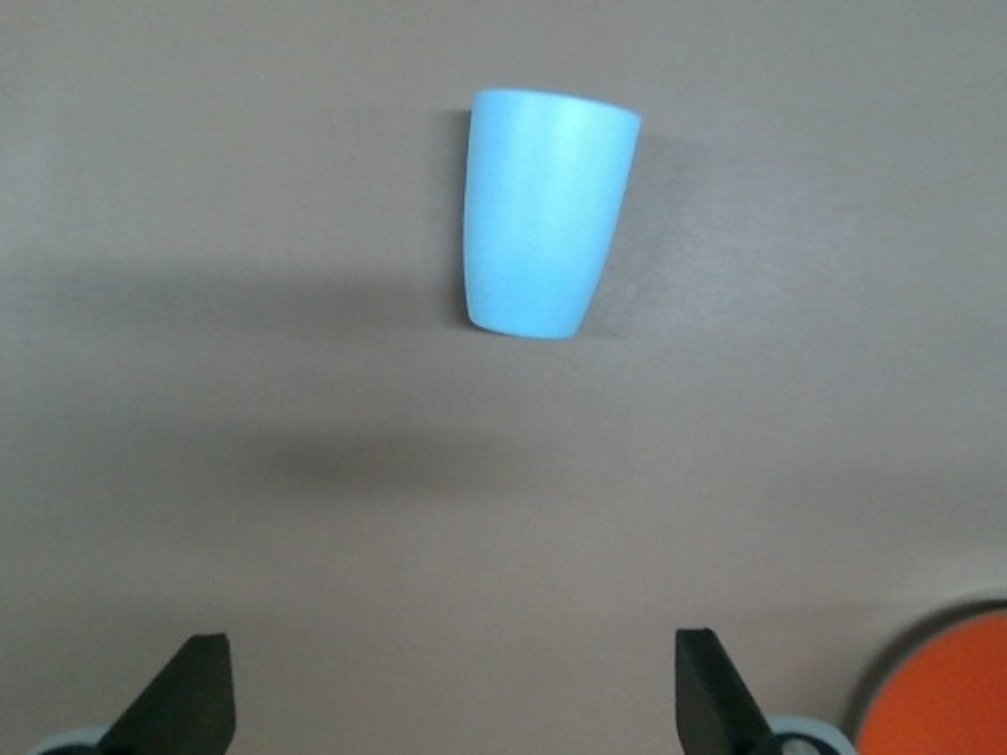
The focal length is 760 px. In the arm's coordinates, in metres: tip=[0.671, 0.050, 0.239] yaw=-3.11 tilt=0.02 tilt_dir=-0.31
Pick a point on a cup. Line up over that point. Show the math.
Cup: at (549, 162)
Where the gripper would land: (487, 433)
Offset right in the picture ~ 0.030 m
Offset up in the picture ~ 0.128 m
Picture right, in the arm's axes = (cos(yaw), sin(yaw)) = (cos(-3.11), sin(-3.11)) = (-1.000, -0.032)
Picture up, in the arm's axes = (-sin(yaw), cos(yaw)) = (0.032, -1.000)
Move = offset right * picture right + offset up * picture up = 0.030 * (-1.000, -0.032) + 0.128 * (0.032, -1.000) = (-0.026, -0.129) m
Goal = tip + move = (0.671, 0.050) + (-0.026, -0.129) = (0.645, -0.079) m
Length of the move = sqrt((-0.026)**2 + (-0.129)**2) = 0.132 m
Lined up already (within 0.02 m)? 0.132 >= 0.02, so no
